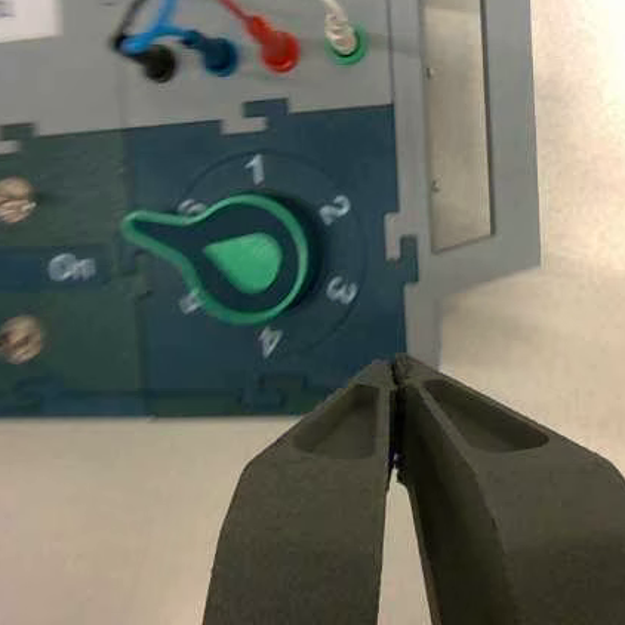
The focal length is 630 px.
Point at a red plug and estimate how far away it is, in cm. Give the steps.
Pixel: (279, 46)
Opposite edges: (248, 19), (294, 65)
Apparent span = sqrt((294 - 248)^2 + (65 - 19)^2) = 65 px
Actual span ≈ 2.3 cm
Distance from the camera = focal length * actual span / apparent span = 630 * 2.3 / 65 = 22.3 cm
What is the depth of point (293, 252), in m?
0.218
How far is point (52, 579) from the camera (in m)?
0.347
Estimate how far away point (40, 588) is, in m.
0.348
